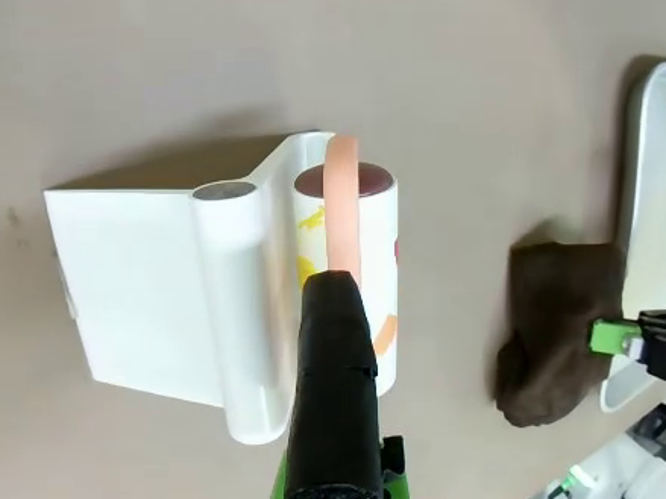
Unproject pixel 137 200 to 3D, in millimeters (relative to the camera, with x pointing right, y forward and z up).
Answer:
(-78, 211, 20)

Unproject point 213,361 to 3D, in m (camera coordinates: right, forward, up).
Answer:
(-0.051, 0.227, -0.047)

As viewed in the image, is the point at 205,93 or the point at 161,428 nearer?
the point at 205,93

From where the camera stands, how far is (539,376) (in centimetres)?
40.7

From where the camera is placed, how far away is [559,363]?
40.1 cm

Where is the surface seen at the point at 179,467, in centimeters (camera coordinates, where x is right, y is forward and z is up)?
(-9.4, 31.2, -13.4)

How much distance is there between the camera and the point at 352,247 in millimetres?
179

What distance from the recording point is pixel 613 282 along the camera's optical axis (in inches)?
14.95

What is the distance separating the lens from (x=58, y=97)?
219 millimetres

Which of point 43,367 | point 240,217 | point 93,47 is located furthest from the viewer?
point 43,367

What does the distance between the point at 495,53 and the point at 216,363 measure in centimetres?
26.0

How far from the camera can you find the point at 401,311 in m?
0.36

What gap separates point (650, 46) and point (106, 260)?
1.551ft

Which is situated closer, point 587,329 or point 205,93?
point 205,93

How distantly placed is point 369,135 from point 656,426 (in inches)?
93.96

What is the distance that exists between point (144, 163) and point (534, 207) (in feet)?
0.92

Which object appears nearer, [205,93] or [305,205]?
[305,205]

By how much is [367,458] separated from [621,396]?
55.0 cm

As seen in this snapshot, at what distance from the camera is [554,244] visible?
0.40m

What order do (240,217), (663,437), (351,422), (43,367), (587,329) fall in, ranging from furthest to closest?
1. (663,437)
2. (587,329)
3. (43,367)
4. (240,217)
5. (351,422)

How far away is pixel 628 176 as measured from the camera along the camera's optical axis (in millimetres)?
429

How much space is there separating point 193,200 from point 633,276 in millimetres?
480

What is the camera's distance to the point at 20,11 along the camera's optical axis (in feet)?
0.65
